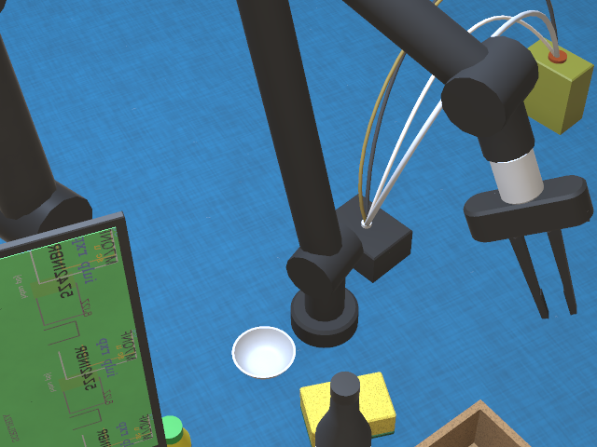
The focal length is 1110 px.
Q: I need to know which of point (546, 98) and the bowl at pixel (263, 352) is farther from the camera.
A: point (546, 98)
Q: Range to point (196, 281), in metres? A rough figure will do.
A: 1.5
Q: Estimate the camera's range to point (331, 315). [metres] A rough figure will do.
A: 1.4
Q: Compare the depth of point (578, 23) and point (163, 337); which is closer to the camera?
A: point (163, 337)
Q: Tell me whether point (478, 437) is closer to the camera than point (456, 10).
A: Yes
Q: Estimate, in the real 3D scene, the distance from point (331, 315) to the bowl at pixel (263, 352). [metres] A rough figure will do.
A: 0.1
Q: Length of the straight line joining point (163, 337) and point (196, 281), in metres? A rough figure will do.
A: 0.1
